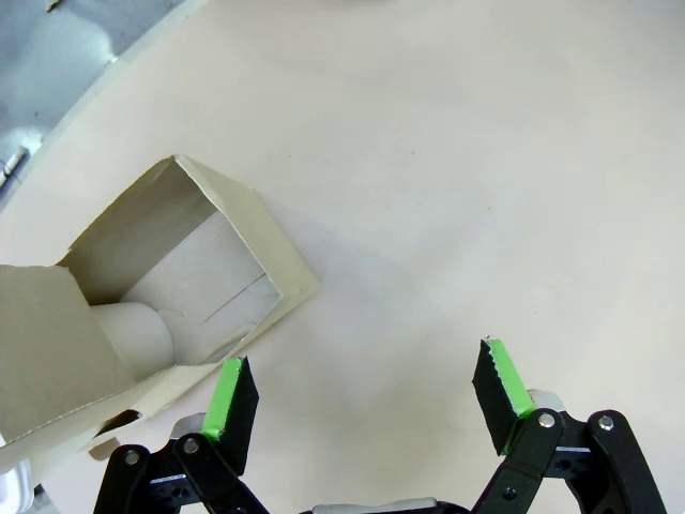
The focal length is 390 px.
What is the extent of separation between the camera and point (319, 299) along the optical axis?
248 mm

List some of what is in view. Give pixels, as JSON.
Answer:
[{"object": "carrier", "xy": [257, 229]}]

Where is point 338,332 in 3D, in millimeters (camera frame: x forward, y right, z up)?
(246, -2, -45)

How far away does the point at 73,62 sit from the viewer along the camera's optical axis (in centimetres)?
147.4

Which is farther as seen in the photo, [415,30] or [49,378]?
[415,30]

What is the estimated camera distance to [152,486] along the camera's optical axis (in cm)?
8.4

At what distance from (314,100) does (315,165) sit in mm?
48

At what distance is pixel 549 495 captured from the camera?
8.50 inches

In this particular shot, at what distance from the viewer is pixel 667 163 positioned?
21.0 centimetres

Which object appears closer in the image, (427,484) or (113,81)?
(427,484)

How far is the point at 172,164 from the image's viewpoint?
6.84 inches

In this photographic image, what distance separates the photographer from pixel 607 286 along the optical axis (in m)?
0.22

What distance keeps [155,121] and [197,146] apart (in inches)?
2.00

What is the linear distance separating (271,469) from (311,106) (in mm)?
258

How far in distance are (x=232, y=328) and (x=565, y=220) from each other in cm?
23.4

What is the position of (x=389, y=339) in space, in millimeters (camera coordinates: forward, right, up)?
(240, 29, -49)

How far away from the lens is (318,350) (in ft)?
0.81

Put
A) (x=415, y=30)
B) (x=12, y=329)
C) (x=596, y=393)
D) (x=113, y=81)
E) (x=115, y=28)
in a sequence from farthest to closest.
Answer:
(x=115, y=28) → (x=113, y=81) → (x=415, y=30) → (x=596, y=393) → (x=12, y=329)
